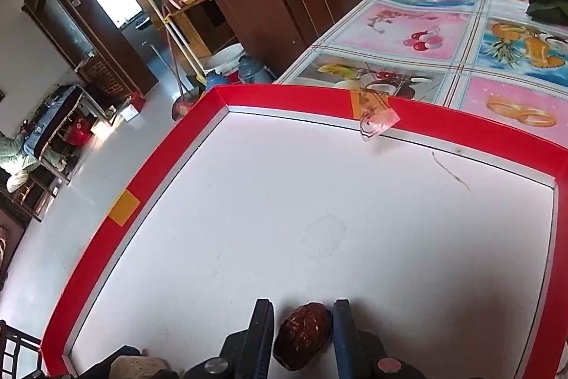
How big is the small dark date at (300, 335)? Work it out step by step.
Real span ~ 3.0 cm
Endpoints: (279, 363), (325, 306)
Span in the image = sqrt((325 - 279)**2 + (363 - 306)**2) = 73 px
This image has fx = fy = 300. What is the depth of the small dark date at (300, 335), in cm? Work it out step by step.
Distance from the camera = focal length * real span / span in the image = 300 * 3.0 / 73 = 12.3 cm
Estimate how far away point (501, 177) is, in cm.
13.6
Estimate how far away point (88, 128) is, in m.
2.974
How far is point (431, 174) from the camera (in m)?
0.151
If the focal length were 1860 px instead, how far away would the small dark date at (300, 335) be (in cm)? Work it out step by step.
Distance from the camera = focal length * real span / span in the image = 1860 * 3.0 / 73 = 76.4 cm
